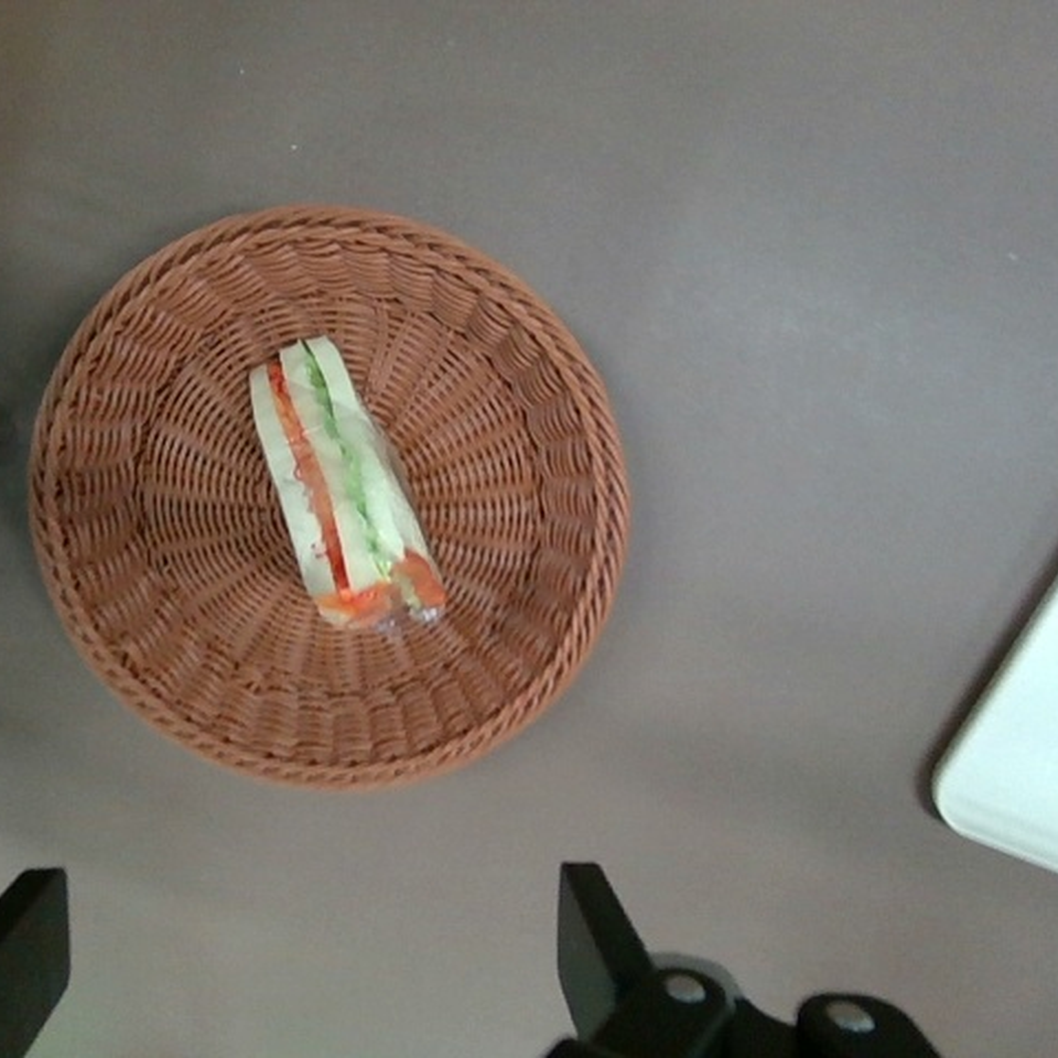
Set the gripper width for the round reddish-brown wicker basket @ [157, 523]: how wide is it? Looks like 292mm.
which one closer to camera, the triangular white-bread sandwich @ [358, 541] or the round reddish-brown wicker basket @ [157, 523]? The triangular white-bread sandwich, by the look of it.
